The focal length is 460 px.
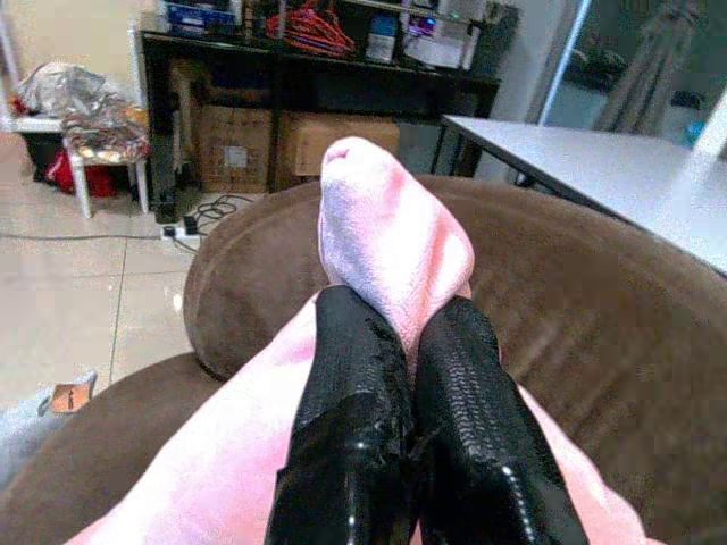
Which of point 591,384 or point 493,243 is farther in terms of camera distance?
point 493,243

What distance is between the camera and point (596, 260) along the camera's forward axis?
502mm

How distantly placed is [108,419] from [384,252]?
654 mm

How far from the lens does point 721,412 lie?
37.5 cm

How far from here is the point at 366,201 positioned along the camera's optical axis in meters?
0.085

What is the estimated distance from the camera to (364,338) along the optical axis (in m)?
0.071

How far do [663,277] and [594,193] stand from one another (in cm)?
23.0

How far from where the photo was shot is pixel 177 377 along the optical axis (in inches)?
27.16

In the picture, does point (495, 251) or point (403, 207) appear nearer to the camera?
point (403, 207)

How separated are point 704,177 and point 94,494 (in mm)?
1122

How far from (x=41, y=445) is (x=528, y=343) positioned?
2.027 ft

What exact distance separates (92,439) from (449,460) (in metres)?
0.647

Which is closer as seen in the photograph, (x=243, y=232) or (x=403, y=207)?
(x=403, y=207)

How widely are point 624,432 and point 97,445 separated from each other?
58.5cm

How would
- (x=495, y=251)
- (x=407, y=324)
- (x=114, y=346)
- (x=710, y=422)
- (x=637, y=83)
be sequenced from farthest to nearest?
1. (x=637, y=83)
2. (x=114, y=346)
3. (x=495, y=251)
4. (x=710, y=422)
5. (x=407, y=324)

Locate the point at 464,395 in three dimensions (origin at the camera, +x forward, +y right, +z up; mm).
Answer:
(63, 14, -17)

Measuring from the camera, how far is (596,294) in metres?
0.482

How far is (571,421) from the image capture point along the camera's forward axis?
0.450 metres

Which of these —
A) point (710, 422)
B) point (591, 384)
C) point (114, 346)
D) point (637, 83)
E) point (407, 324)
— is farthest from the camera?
point (637, 83)

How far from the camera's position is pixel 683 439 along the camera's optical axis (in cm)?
38.1

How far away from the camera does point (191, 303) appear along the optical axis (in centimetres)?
66.5

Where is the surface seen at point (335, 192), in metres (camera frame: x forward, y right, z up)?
(0.091, -0.005, 0.015)

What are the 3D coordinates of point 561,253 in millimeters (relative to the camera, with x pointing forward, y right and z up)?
(523, 228, 18)
